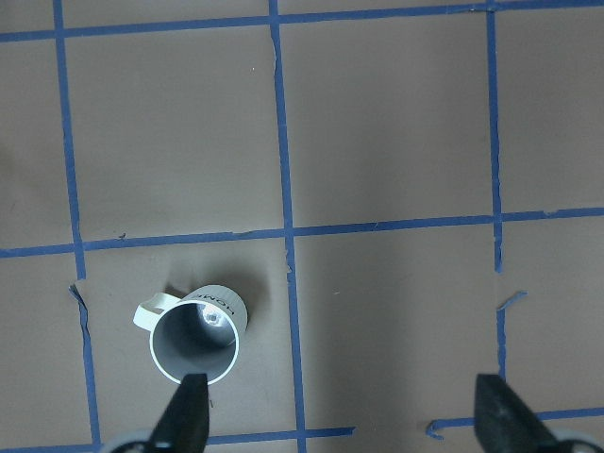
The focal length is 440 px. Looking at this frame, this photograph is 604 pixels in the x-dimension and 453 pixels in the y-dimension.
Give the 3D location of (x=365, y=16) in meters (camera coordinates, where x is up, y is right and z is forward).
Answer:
(0.235, 0.068, 0.486)

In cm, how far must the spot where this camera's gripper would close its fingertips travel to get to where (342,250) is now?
34.4

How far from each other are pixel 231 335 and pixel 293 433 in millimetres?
138

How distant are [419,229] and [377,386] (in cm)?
18.9

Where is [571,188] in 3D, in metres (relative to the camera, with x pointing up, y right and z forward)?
(0.046, 0.306, 0.501)

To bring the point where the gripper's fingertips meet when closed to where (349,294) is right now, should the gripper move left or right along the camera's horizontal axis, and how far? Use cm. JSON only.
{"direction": "right", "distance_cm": 4.0}

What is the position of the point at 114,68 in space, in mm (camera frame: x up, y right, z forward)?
(178, -211, 485)

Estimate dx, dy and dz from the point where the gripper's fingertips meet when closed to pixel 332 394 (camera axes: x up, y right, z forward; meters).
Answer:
(-0.136, 0.020, 0.350)

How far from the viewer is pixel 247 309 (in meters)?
0.51

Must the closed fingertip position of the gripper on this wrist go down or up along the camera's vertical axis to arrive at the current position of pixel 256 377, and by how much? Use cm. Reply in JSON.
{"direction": "down", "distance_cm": 11.6}

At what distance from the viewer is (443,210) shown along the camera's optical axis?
500mm

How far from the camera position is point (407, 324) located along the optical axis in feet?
1.66

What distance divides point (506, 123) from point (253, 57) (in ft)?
0.96

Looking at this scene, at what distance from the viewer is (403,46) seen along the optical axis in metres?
0.49

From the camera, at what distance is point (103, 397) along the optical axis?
0.51m

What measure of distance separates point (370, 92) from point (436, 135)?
8.9 cm

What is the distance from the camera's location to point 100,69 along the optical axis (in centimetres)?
48.5

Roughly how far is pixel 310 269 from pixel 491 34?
0.33m

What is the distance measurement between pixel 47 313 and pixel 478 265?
49.8 centimetres

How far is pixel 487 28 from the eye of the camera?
19.25 inches

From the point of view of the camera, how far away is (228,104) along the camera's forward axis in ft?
1.61

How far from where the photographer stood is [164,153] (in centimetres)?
49.2
